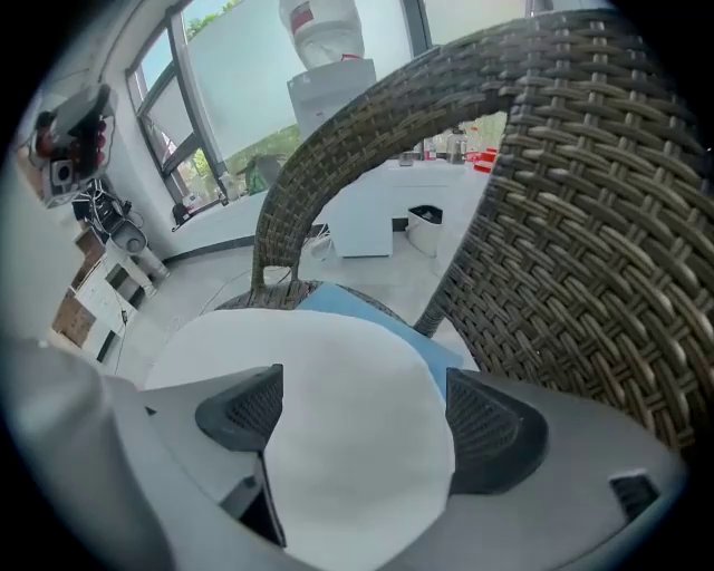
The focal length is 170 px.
**Question:** Need depth of pixel 384,241 from the camera. (Unit: metres) No need to be exact.
**Answer:** 0.80 meters

**Question:** Estimate how far pixel 466,158 lies from pixel 306,181 in the physical scene. (Unit: metres) No need to be exact.
**Answer:** 1.03 meters

**Question:** I'm checking: pixel 466,158 further than 0.5 meters from the camera?
**Answer:** Yes

**Question:** Is pixel 502,233 or pixel 306,181 the nearer one?
**Answer:** Pixel 502,233

